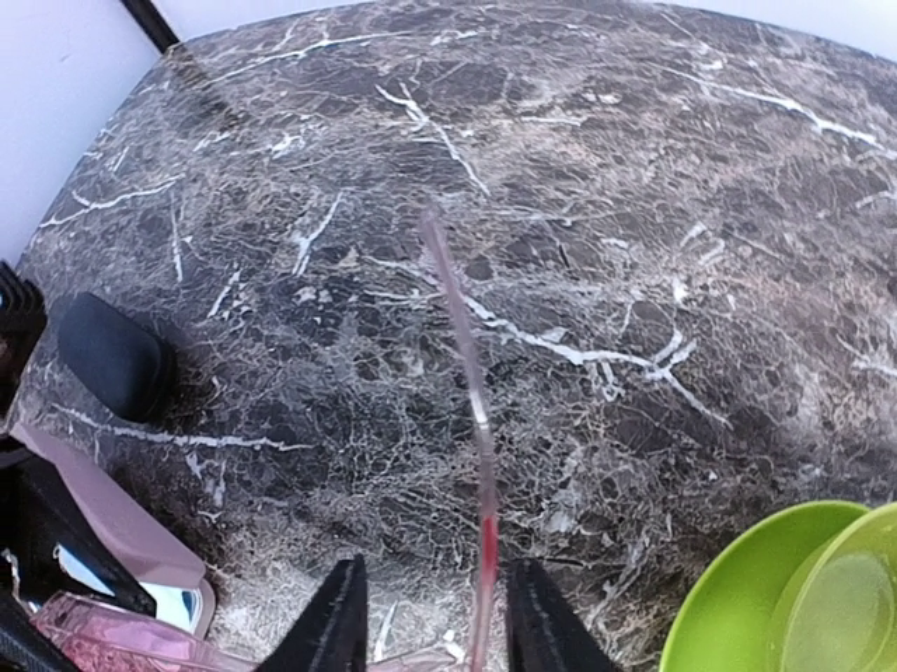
For alignment with the open pink case near (112,525), is a left correction of the hand required? Yes
To get the tool pointing straight at the green bowl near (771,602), which way do I go and by how much? A rough figure will do. 152 millimetres right / 90 millimetres down
Looking at the image, does the black case near (112,357) sit to the right of the end effector? No
